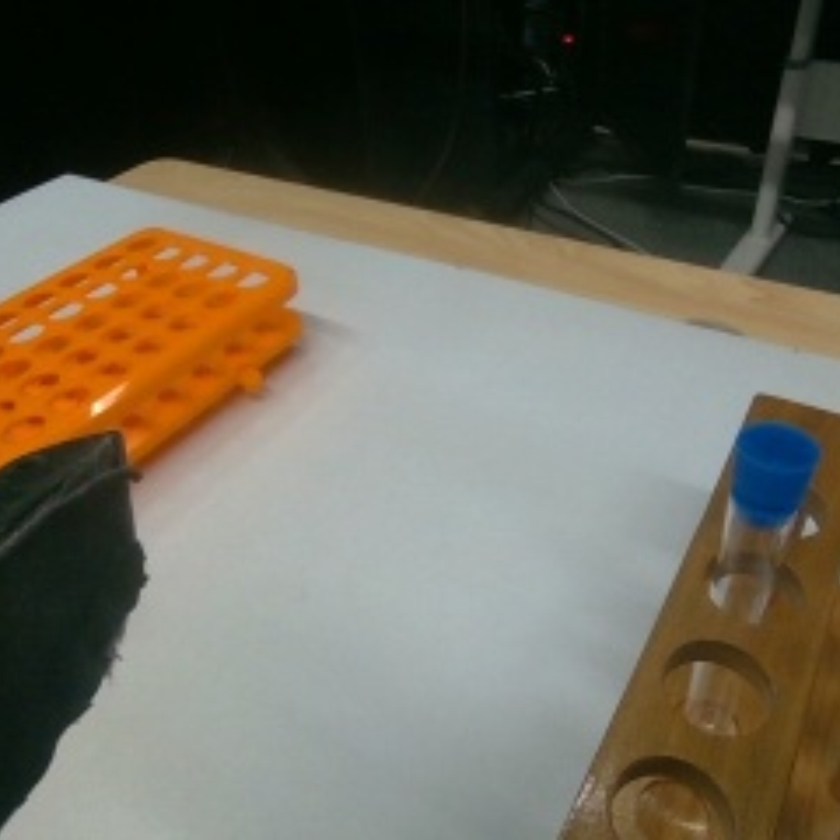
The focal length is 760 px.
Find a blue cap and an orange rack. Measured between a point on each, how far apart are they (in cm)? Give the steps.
Blue cap: at (775, 467), depth ≈ 15.3 cm
Orange rack: at (152, 330), depth ≈ 36.0 cm
Difference across the image ≈ 20.6 cm
Depth difference = 36.0 - 15.3 = 20.7 cm
Straight-line distance = √(difference across the image² + depth difference²) = √(20.6² + 20.7²) = 29.2 cm
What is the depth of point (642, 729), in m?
0.15
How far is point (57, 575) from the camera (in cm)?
6.8
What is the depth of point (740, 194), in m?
1.90
